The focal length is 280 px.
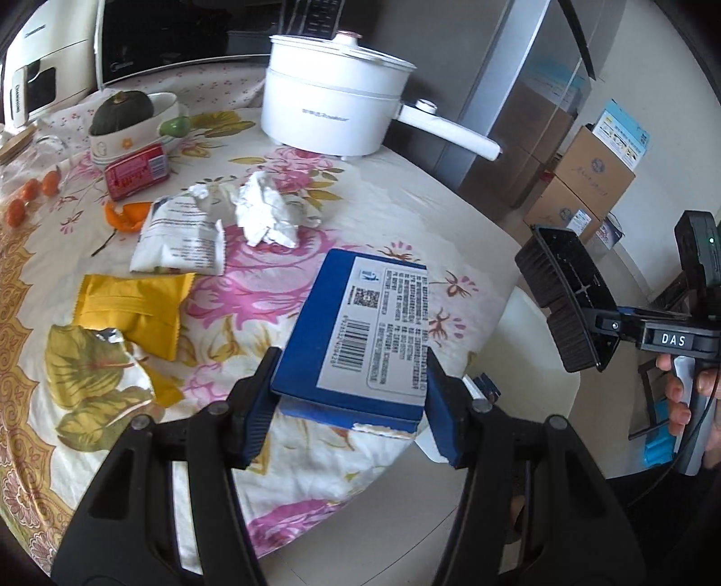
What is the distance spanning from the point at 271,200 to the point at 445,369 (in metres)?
0.212

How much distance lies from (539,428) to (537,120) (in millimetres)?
793

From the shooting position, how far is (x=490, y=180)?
0.624 metres

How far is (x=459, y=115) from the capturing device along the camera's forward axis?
17.89 inches

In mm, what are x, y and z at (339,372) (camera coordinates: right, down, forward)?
(-3, 32, 98)

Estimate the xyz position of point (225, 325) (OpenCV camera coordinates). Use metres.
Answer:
(-0.097, 0.033, 0.204)

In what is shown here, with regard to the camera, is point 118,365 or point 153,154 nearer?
point 118,365

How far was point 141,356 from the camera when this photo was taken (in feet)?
0.543

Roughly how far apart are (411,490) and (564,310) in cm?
45.5

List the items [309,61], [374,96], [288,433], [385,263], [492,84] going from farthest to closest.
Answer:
[492,84] → [374,96] → [309,61] → [288,433] → [385,263]

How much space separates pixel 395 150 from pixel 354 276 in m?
0.599

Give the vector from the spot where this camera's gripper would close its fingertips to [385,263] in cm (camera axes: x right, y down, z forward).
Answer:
(1.9, -4.5, 1.3)

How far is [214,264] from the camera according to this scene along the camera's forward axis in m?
0.228

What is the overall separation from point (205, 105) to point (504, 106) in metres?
0.578

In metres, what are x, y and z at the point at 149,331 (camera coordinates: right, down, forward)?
(-0.151, 0.036, 0.169)

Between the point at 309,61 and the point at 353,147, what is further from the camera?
the point at 353,147

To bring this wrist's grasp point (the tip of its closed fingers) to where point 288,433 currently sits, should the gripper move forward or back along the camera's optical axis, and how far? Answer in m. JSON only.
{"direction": "forward", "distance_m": 0.037}

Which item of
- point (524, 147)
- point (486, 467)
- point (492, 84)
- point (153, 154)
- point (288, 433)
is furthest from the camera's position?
point (524, 147)

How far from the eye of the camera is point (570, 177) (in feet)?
2.872

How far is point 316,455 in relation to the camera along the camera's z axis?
0.529ft

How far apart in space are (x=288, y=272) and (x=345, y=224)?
9.7 cm

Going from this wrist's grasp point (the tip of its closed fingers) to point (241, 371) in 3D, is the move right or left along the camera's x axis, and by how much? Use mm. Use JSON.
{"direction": "left", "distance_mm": 78}

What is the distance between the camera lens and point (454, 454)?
0.062 m

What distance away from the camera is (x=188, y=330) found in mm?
191

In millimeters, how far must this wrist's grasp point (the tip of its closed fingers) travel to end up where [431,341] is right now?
129

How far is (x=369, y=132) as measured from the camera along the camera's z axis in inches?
14.77

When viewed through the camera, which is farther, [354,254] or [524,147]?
[524,147]
